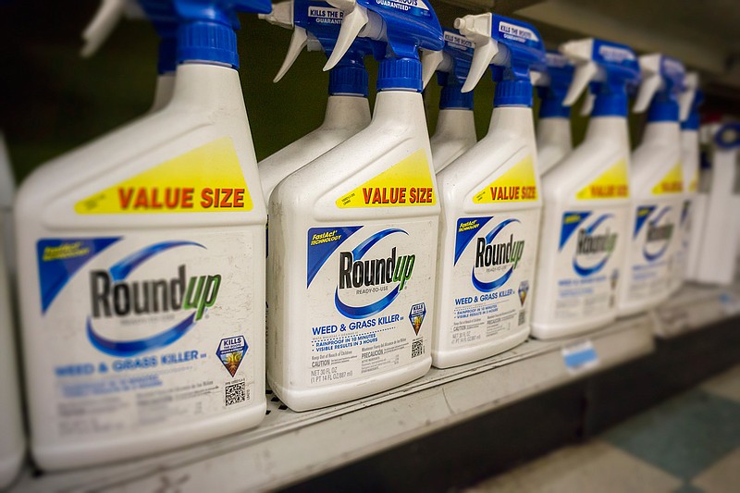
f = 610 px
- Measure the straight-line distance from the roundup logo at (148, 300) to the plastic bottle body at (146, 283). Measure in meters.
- 0.009 m.
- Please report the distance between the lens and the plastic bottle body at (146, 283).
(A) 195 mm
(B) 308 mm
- B
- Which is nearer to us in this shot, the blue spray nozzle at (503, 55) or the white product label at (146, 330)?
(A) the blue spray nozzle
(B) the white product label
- B
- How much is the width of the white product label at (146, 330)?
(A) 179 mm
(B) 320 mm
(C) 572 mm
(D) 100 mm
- D
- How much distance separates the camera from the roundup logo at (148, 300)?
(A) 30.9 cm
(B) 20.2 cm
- A
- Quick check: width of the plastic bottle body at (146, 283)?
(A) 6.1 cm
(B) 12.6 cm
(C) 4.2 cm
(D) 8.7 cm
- B
